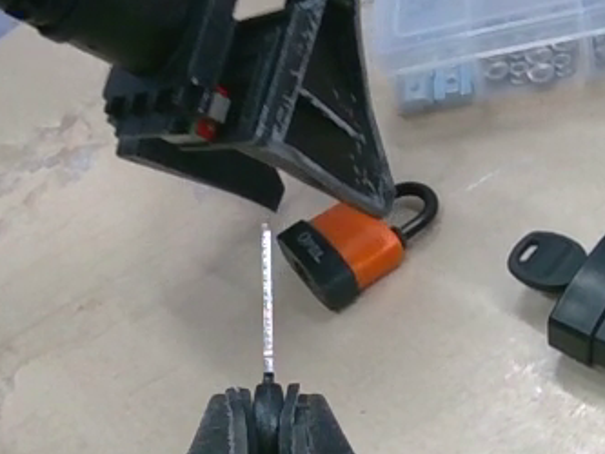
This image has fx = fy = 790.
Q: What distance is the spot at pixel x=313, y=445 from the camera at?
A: about 10.4cm
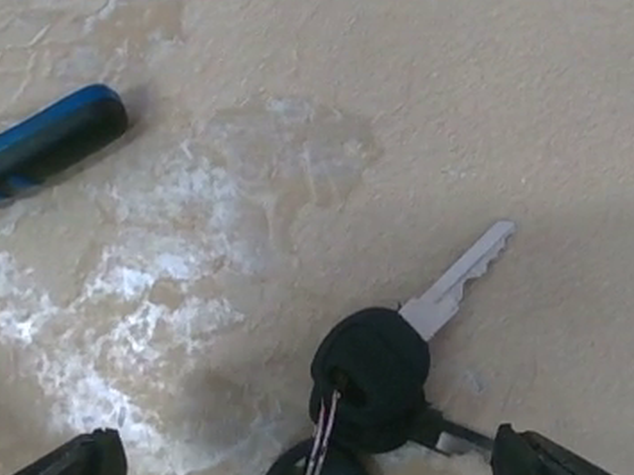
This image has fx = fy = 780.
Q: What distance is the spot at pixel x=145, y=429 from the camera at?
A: about 17.5cm
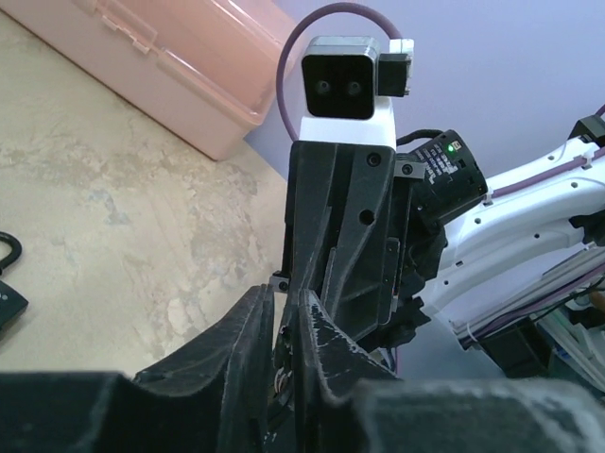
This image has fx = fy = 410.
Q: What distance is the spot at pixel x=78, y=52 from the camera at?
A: about 57.3cm
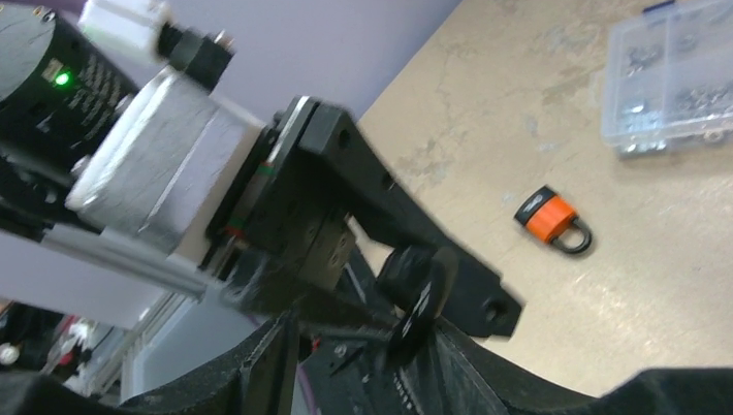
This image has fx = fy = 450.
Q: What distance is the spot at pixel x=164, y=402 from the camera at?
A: about 4.1cm
